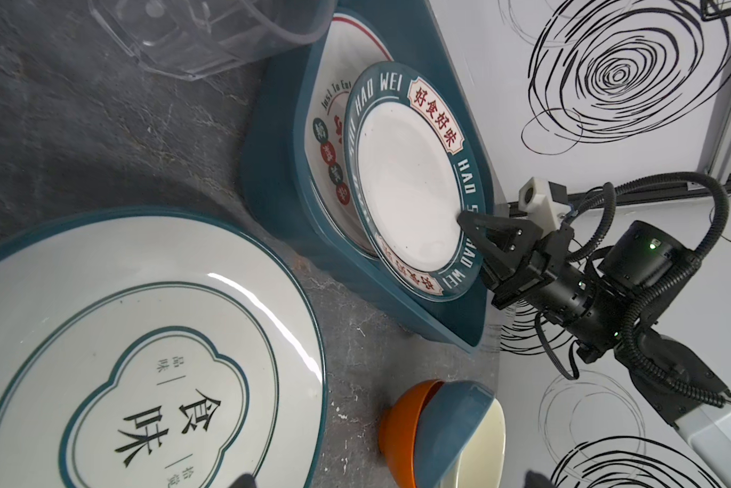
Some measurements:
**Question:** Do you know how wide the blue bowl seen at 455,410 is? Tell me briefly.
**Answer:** Best guess: 4.4 centimetres.

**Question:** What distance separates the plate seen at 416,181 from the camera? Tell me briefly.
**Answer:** The plate seen at 416,181 sits about 34.0 centimetres away.

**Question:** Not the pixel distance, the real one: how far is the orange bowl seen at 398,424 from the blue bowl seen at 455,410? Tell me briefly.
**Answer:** The distance is about 6.0 centimetres.

